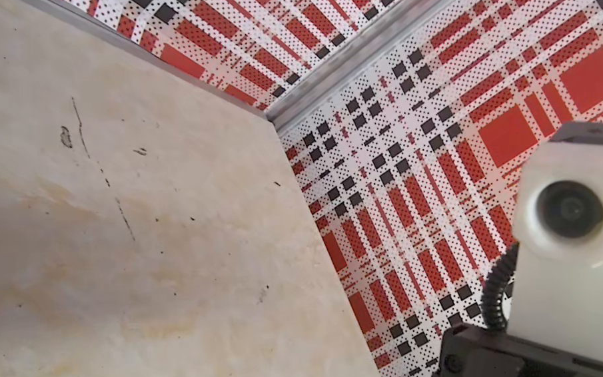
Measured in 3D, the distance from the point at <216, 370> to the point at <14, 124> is twenty-five centimetres.
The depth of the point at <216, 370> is forty-four centimetres.
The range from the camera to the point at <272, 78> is eighty-two centimetres.
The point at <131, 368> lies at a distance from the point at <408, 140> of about fifty-three centimetres.
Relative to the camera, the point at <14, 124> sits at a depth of forty-four centimetres.
